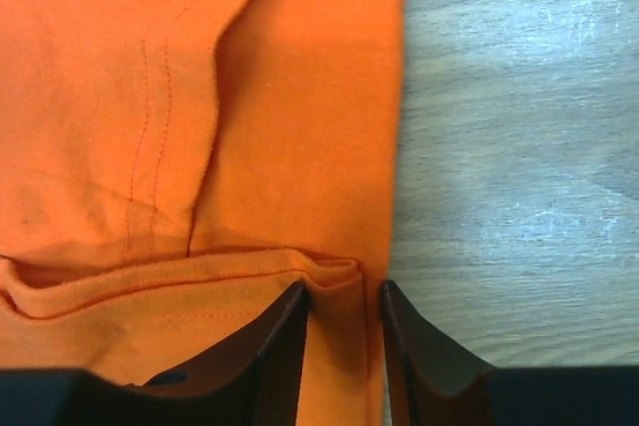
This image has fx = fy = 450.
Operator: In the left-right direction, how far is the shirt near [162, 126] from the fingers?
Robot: 2.1 inches left.
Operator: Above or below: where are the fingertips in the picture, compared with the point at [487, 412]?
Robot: Above.
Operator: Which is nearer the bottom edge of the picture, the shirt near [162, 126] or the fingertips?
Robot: The fingertips.
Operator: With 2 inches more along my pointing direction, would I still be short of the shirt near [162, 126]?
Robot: No.
